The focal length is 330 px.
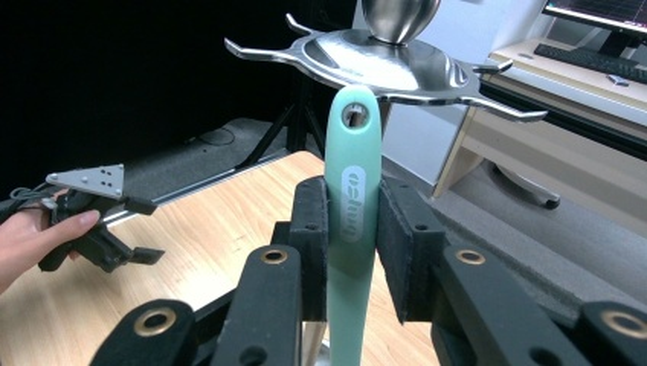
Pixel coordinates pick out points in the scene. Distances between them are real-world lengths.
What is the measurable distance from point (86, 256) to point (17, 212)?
0.086 metres

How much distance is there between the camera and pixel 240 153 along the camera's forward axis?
1.858m

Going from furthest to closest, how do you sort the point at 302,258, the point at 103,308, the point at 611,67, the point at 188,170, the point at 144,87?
the point at 188,170 → the point at 144,87 → the point at 611,67 → the point at 103,308 → the point at 302,258

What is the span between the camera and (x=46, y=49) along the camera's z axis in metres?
1.132

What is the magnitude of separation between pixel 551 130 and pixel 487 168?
0.783 m

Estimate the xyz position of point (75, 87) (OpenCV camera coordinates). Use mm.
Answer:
(-942, -362, 1252)

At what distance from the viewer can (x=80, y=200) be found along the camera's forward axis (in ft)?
1.253

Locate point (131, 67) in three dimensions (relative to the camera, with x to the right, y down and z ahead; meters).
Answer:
(-0.787, -0.474, 1.359)

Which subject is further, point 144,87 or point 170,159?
point 170,159

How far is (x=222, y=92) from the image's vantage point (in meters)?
1.734

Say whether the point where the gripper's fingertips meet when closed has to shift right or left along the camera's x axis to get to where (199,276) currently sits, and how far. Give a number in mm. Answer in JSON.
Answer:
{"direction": "left", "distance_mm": 194}

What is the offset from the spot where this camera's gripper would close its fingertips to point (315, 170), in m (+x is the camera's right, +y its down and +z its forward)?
(-0.026, -0.035, 0.633)

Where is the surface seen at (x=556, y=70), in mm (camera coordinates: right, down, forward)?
(828, -397, 1168)

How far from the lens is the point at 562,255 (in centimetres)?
147.4

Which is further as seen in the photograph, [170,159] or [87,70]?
[170,159]

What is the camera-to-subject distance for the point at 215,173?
5.554 feet

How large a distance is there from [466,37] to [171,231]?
4.097ft

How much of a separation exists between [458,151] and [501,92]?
58.0 centimetres

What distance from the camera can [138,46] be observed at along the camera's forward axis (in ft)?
4.363

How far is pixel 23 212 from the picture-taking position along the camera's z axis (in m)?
0.374

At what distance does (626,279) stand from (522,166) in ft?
2.244

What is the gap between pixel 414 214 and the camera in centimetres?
8.1

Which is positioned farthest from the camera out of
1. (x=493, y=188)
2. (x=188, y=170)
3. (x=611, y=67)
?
(x=493, y=188)

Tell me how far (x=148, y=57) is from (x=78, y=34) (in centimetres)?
25.4

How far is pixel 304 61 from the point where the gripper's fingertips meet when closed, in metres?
0.065

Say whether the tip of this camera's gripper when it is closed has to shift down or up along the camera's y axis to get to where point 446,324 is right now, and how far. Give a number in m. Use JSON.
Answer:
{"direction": "down", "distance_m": 0.024}
